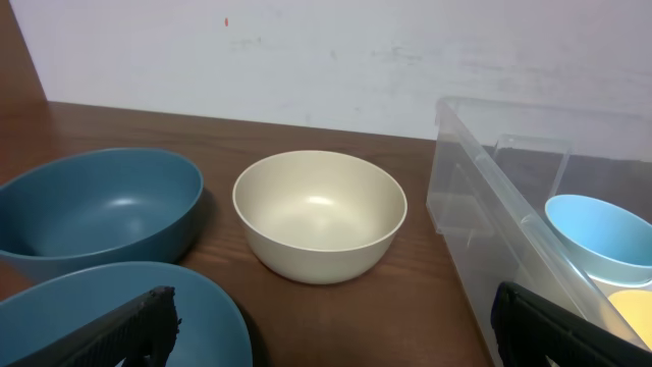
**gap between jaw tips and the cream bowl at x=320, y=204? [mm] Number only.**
304

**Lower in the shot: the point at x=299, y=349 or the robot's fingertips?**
the point at x=299, y=349

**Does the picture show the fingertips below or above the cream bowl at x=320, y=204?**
below

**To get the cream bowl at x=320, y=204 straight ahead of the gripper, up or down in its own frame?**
down

